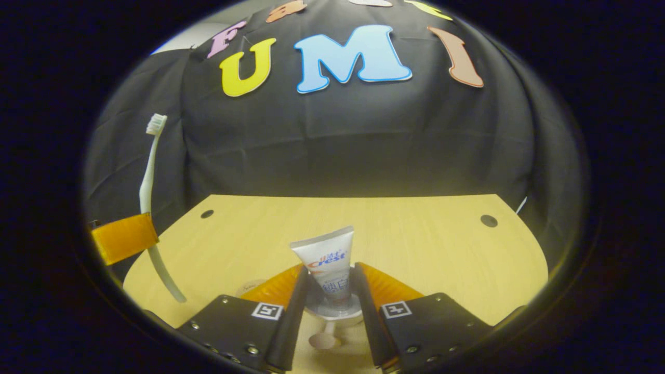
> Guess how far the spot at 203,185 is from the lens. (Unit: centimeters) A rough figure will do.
70 centimeters.
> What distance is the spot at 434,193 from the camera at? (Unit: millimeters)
454 millimeters.
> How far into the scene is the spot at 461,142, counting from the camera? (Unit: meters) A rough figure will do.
0.36 meters.
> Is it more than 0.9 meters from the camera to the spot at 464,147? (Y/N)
N.
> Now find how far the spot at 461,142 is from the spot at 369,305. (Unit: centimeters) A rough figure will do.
52 centimeters.
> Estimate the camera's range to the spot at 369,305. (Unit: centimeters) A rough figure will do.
8 centimeters.
